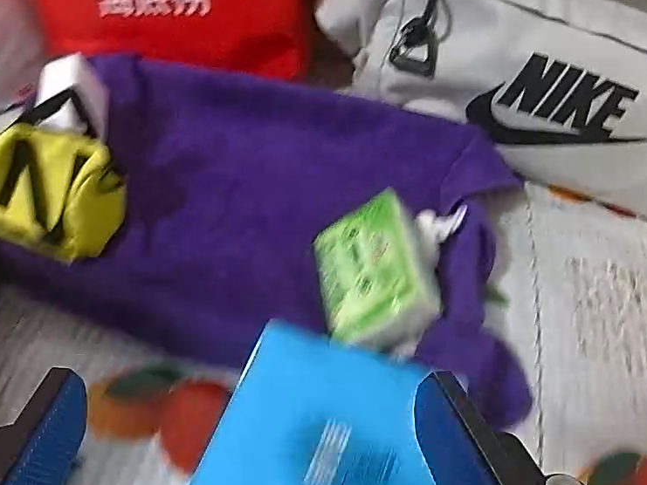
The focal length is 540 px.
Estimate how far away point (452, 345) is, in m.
0.23
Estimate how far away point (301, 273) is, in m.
0.30
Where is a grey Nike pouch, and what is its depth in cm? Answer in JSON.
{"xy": [554, 54], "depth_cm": 28.8}
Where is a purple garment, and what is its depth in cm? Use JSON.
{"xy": [266, 202], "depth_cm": 34.7}
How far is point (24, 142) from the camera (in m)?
0.32
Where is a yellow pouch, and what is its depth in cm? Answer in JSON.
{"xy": [44, 194], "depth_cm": 32.2}
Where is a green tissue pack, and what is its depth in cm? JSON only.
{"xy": [375, 272], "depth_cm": 25.1}
